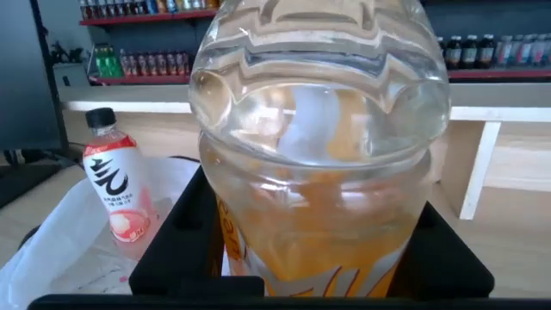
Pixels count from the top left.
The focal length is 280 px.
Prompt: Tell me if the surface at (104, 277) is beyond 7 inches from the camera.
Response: Yep.

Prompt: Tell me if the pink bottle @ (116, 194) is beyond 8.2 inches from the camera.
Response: Yep.

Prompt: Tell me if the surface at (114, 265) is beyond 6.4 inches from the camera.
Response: Yep.

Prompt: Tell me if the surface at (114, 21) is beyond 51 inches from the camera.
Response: Yep.

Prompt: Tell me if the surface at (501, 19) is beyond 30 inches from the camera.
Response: Yep.

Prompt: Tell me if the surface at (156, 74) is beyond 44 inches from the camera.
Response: Yep.

